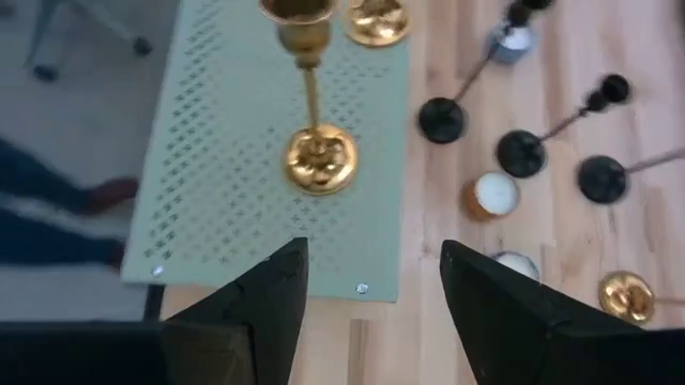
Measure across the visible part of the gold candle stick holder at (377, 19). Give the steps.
Actual size ≈ 6.0 cm
Edges: (347, 23), (408, 23)
Apparent size = 408 - 347 = 61 px
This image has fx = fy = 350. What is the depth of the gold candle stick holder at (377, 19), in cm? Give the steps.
Distance = focal length * actual size / apparent size = 350 * 6.0 / 61 = 34.4 cm
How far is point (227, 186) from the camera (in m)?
0.303
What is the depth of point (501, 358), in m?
0.072
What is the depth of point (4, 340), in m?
0.034
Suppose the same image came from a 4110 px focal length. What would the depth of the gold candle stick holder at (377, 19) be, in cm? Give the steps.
Distance = focal length * actual size / apparent size = 4110 * 6.0 / 61 = 404.3 cm
